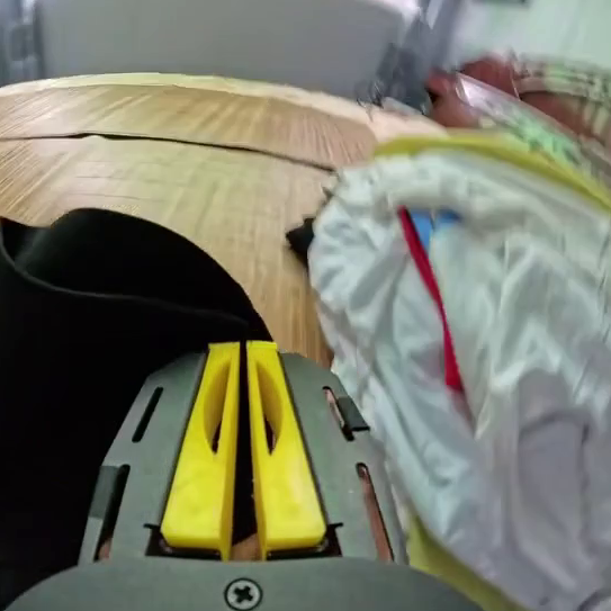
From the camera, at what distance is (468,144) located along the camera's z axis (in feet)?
1.14

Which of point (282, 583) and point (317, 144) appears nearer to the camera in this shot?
point (282, 583)

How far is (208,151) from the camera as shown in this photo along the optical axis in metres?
0.63

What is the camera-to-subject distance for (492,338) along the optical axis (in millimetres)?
195

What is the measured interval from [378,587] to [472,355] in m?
0.20

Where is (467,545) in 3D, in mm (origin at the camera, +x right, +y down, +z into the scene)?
(131, 168, 177)

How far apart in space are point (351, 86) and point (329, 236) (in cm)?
204.6

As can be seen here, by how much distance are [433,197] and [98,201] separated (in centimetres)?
47.4

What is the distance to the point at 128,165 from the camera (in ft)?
1.72

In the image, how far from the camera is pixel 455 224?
10.57 inches

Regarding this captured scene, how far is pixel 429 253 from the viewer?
269 millimetres

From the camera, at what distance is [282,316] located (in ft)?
1.18

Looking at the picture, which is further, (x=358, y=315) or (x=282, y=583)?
(x=358, y=315)

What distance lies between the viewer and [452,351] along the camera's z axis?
232 millimetres

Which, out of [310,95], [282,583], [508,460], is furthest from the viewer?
[310,95]

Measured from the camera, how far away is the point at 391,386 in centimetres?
25.4

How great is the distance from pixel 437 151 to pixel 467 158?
0.06 metres

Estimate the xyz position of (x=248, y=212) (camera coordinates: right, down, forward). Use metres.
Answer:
(-0.088, -0.152, 0.494)

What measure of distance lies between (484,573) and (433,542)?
0.180 ft

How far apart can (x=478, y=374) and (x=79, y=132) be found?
3.103 ft

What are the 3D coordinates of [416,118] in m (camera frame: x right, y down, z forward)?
(0.614, -0.986, 1.503)

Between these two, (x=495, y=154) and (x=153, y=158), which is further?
(x=153, y=158)

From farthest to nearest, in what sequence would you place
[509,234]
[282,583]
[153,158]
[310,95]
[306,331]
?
1. [310,95]
2. [153,158]
3. [306,331]
4. [509,234]
5. [282,583]
